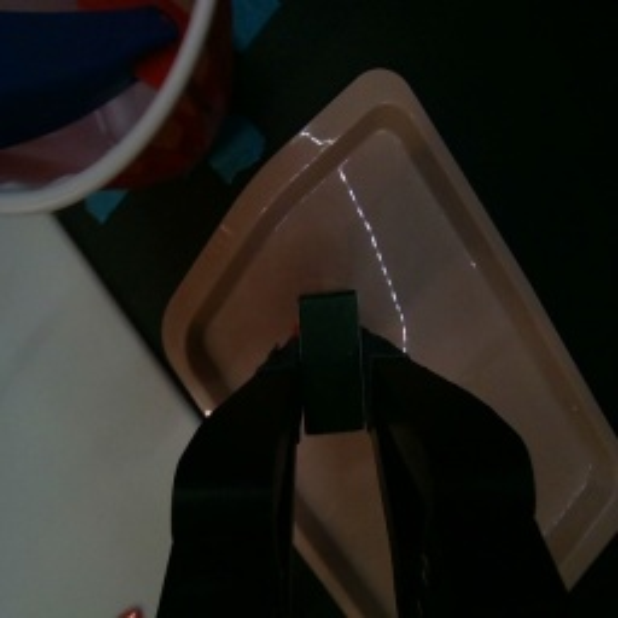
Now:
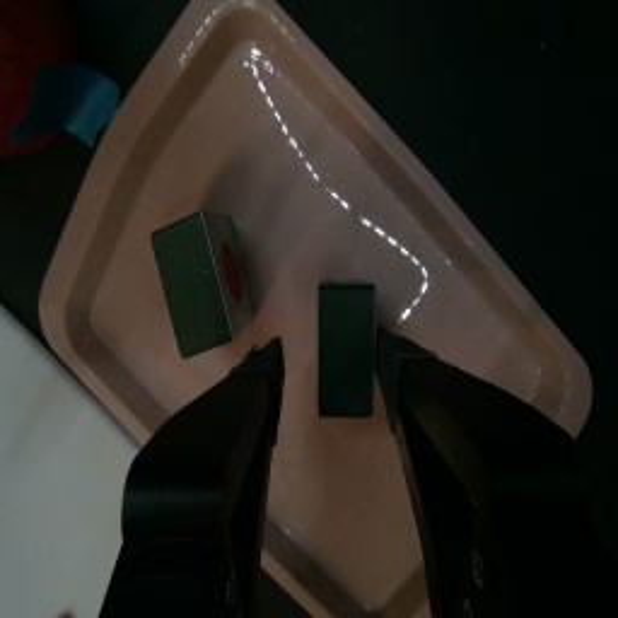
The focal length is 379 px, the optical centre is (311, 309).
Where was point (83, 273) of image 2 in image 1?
[208, 299]
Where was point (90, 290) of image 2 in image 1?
[209, 315]
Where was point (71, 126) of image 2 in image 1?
[213, 163]
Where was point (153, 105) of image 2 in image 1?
[299, 165]
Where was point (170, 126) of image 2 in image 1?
[307, 185]
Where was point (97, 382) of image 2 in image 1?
[209, 402]
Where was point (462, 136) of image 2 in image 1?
[555, 252]
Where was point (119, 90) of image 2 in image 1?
[265, 141]
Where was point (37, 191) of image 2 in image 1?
[172, 213]
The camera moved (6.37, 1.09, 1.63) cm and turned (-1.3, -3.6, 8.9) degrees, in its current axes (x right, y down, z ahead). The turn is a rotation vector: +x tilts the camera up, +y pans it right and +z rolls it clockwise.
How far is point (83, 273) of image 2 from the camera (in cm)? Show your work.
Match in image 1: (208, 299)
Lens distortion: small, but non-square pixels can throw off triangulation
Depth: about 16.6 cm
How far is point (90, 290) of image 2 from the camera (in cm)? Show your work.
Match in image 1: (209, 315)
Lens distortion: small
With the camera's turn undone = (209, 315) rotated by (1.3, 3.6, -8.9) degrees = (236, 320)
Disparity in x = 236 - 90 = 146 px
Pixels from centre = 236 - 311 = -75 px
Depth = (focal length * move right - pixels from centre * move ahead) / disparity = (379 * 6.37 - (-75) * 1.63) / 146 = (2414.23 - (-122.25)) / 146 = 2536.48 / 146 = 17.4 cm
